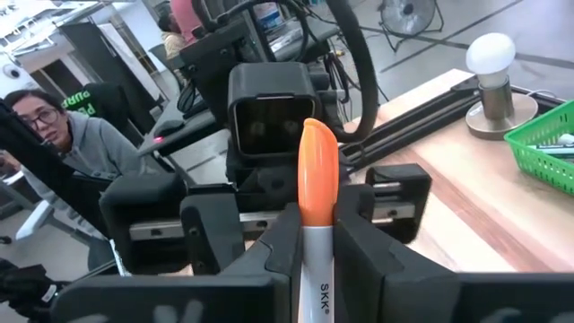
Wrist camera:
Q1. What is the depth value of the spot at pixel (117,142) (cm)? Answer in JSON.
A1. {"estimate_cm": 114.5}

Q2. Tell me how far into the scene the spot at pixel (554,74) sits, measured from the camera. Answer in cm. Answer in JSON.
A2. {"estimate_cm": 177.9}

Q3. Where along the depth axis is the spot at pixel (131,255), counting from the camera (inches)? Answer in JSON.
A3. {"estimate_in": 6.7}

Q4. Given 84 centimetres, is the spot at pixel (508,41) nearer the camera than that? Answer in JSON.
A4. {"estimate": true}

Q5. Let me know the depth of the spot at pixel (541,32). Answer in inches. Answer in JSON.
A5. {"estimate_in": 86.5}

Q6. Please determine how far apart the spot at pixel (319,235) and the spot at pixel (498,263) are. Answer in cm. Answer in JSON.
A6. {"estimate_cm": 32.9}

